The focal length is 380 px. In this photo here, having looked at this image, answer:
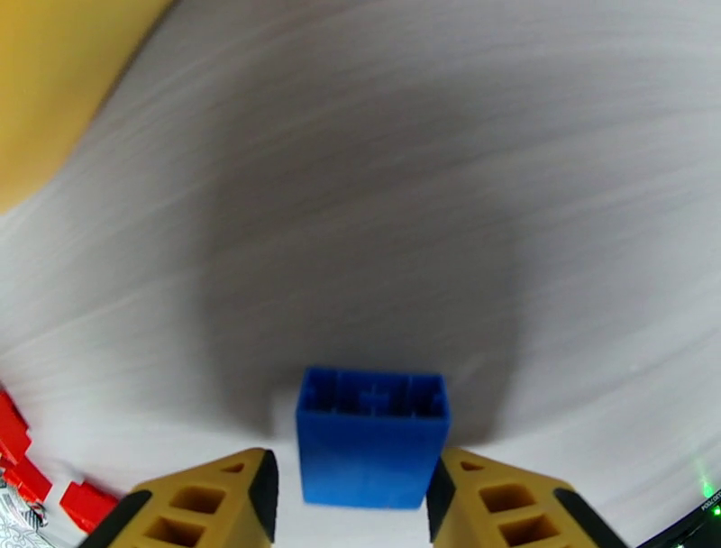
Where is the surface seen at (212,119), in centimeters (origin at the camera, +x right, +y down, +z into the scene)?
(-2.6, -2.9, 6.0)

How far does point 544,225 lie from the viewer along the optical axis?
0.216ft

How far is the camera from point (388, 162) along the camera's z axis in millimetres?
63

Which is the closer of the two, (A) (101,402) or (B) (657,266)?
(B) (657,266)

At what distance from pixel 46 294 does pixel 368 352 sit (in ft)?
0.308

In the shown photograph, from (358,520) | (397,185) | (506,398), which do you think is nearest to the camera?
(397,185)

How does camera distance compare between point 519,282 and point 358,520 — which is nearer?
point 519,282

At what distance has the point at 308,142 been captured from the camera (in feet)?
0.203

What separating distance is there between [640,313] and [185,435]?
0.432 ft

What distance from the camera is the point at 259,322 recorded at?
0.258 ft

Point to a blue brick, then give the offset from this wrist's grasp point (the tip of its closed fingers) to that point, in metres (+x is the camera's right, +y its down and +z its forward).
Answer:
(371, 437), offset (0.001, -0.017, -0.019)

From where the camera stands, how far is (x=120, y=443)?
0.354 ft

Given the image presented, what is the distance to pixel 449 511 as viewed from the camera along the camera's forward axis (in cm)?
6.7

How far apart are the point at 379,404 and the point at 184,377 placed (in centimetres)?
5.1

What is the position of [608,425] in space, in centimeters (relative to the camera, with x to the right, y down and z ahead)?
(7.9, 4.6, 9.1)

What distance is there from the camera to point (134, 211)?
69mm

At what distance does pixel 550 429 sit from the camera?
91mm

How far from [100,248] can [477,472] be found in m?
0.100
